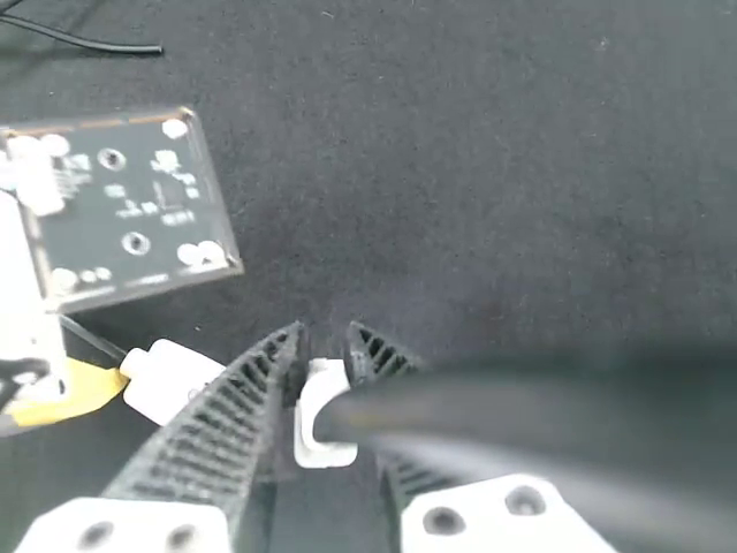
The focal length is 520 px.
### Can you tell how far the block at <174, 380> is from the camera, in millimetres? Reply in plain English.
The depth is 201 millimetres.

### Can you tell how far the spot at <351, 183> is from the camera, in millimetres? Reply in plain English.
The depth is 243 millimetres.

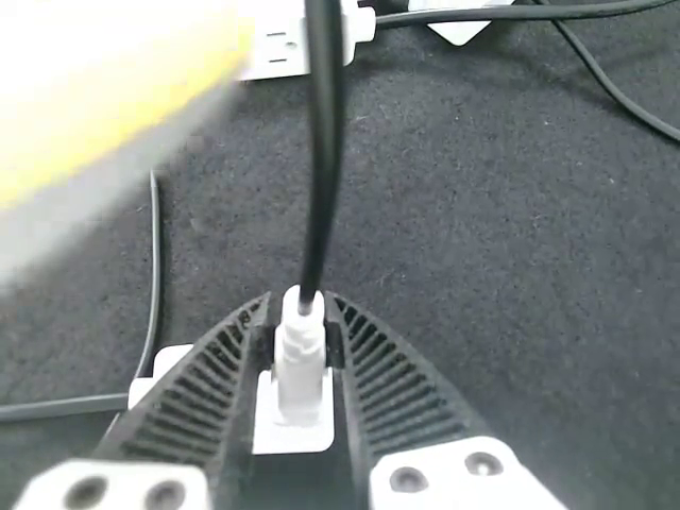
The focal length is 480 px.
### Can you tell how far the small white two-prong plug at <298, 373> is from the camera, in millimetres? Reply in plain English.
The depth is 116 millimetres.

### Can you tell how far the spot at <505, 105> is from the camera, in millimetres? Reply in plain English.
The depth is 184 millimetres.

